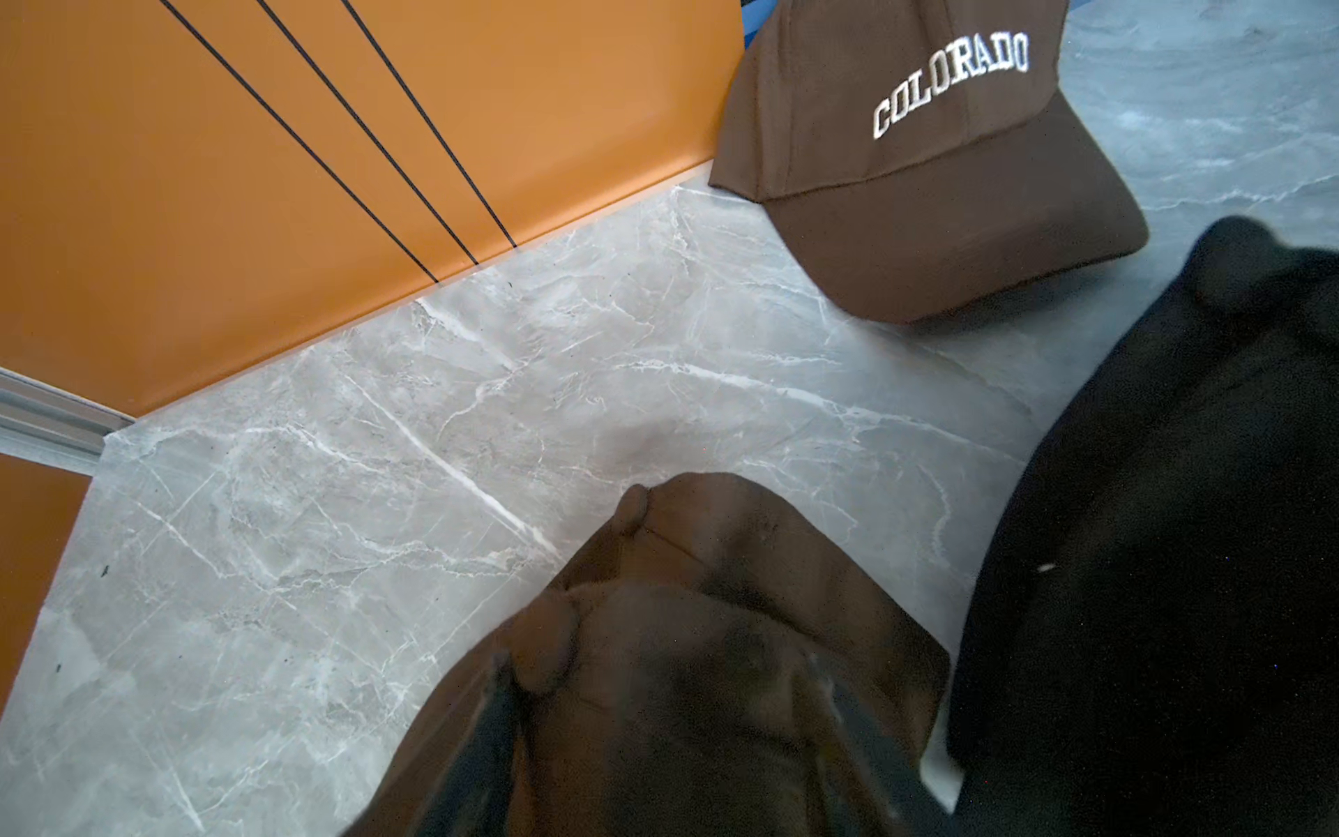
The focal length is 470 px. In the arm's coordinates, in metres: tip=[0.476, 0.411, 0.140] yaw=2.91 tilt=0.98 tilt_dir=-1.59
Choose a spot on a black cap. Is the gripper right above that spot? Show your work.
Black cap: at (1159, 542)
Spot straight below the gripper: (743, 678)
Offset right in the image ≈ 0.107 m
Offset up in the image ≈ 0.025 m
Image right, in the arm's axes = (cos(yaw), sin(yaw)) = (cos(2.91), sin(2.91)) = (-0.973, 0.230)
Image up, in the arm's axes = (-sin(yaw), cos(yaw)) = (-0.230, -0.973)
Move = offset right × image right + offset up × image up = 0.107 × (-0.973, 0.230) + 0.025 × (-0.230, -0.973) = (-0.110, 0.000) m
Goal = tip + move = (0.476, 0.411) + (-0.110, 0.000) = (0.366, 0.411) m
Length of the move = √((-0.110)² + 0.000²) = 0.110 m
Lined up (within 0.02 m)? 0.110 ≥ 0.02, so no
